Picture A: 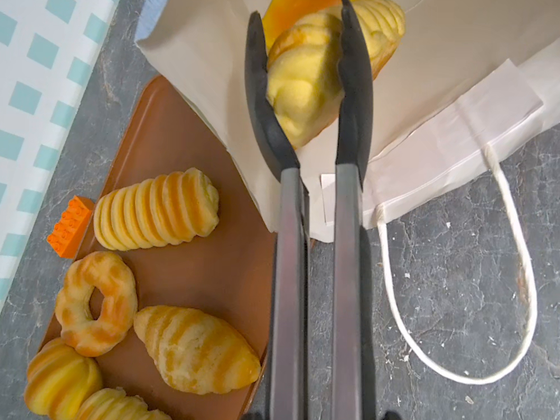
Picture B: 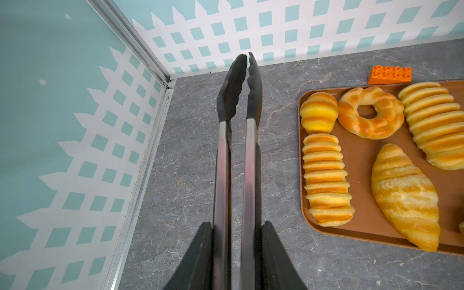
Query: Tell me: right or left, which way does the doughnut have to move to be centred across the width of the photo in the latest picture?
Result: Left
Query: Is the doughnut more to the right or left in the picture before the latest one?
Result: Left
